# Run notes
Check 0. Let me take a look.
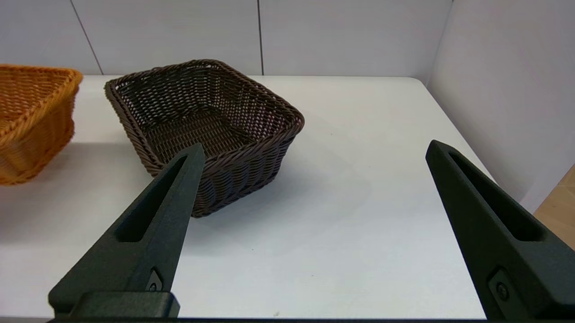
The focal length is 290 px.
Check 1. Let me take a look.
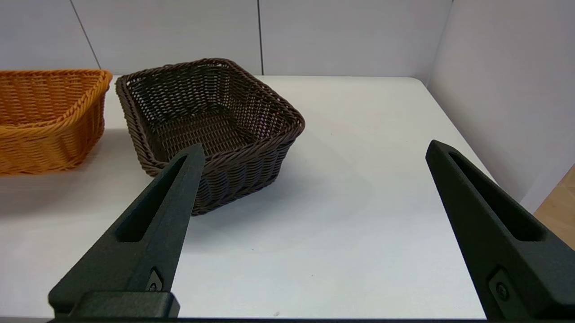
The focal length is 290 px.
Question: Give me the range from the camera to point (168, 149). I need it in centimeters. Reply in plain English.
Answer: The depth of point (168, 149) is 46.5 centimetres.

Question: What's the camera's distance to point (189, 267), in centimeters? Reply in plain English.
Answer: Seen from the camera, point (189, 267) lies at a depth of 32.4 centimetres.

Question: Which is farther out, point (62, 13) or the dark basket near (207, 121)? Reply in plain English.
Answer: Of point (62, 13) and the dark basket near (207, 121), the one sitting further away is point (62, 13).

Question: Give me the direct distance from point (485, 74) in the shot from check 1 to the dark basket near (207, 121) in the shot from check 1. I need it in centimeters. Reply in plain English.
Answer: The straight-line distance between point (485, 74) in the shot from check 1 and the dark basket near (207, 121) in the shot from check 1 is 50.1 centimetres.

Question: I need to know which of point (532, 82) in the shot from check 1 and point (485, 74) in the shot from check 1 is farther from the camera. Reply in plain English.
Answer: Of point (532, 82) in the shot from check 1 and point (485, 74) in the shot from check 1, the camera is farther from point (485, 74) in the shot from check 1.

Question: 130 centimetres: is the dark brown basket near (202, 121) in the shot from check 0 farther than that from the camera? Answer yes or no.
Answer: No

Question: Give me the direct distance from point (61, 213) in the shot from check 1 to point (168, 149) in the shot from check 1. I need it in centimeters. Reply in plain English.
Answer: The distance of point (61, 213) in the shot from check 1 from point (168, 149) in the shot from check 1 is about 16.3 centimetres.

